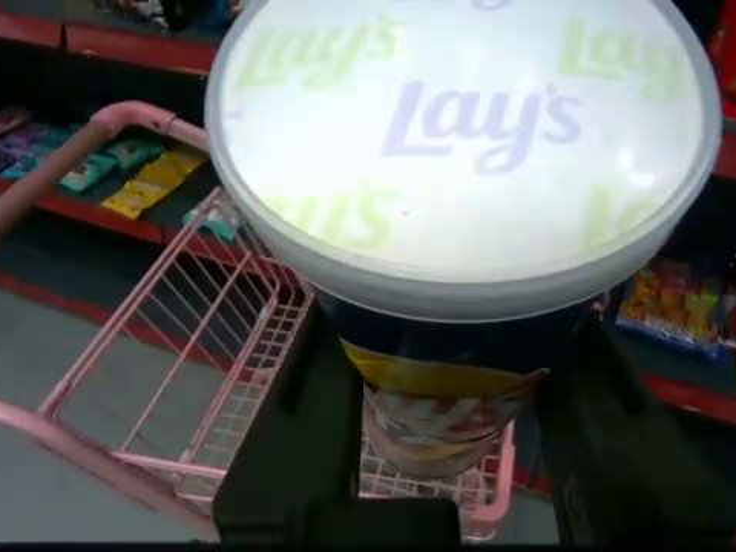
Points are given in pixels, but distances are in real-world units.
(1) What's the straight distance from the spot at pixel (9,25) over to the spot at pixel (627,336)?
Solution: about 43.6 in
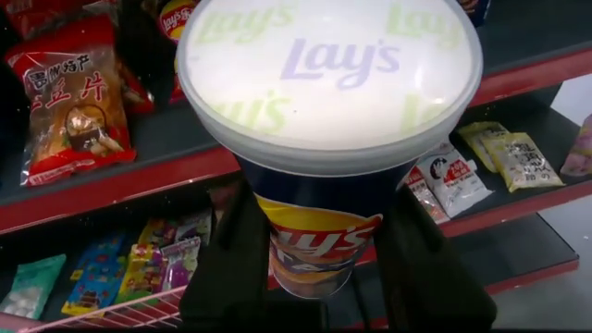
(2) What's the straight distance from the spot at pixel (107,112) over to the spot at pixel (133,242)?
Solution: about 19.8 in
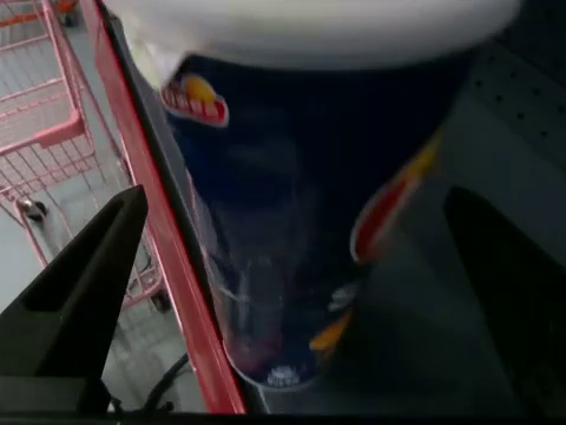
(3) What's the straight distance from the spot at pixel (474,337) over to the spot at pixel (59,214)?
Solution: about 56.5 in
